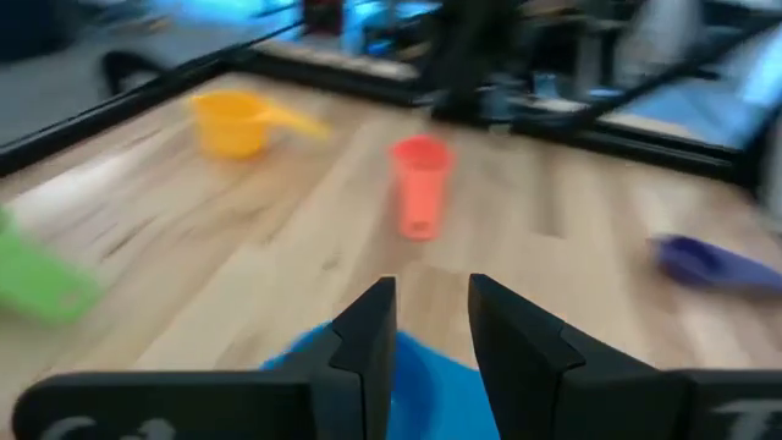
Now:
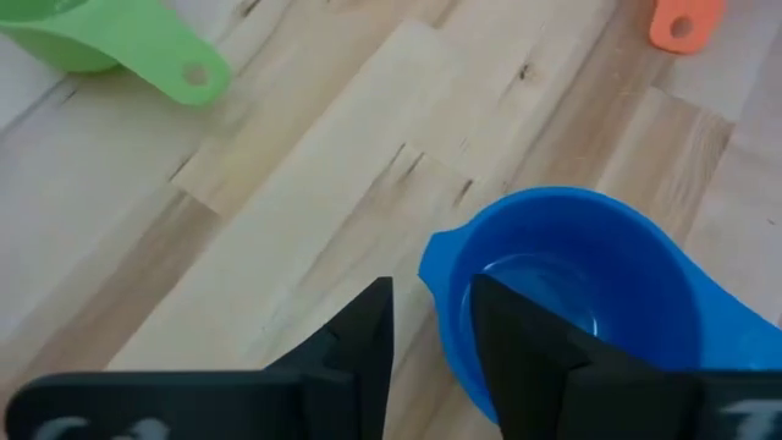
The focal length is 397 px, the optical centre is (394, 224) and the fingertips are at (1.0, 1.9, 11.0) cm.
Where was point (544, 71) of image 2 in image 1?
[347, 261]
